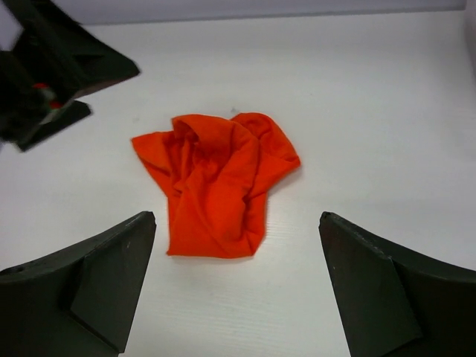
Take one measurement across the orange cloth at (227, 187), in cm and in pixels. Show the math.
Physical size ≈ 21.5 cm
Edge pixels: (204, 115), (249, 255)
Size in the image = √((249 - 204)² + (255 - 115)²) = 147 px
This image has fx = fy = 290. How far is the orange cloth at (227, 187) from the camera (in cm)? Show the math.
Distance = focal length × physical size / size in the image = 290 × 21.5 / 147 = 42.4 cm
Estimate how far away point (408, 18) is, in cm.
57.0
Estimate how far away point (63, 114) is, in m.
0.290
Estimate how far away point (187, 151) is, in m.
0.448
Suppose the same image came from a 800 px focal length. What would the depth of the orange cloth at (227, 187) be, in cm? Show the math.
Distance = focal length × physical size / size in the image = 800 × 21.5 / 147 = 117.0 cm
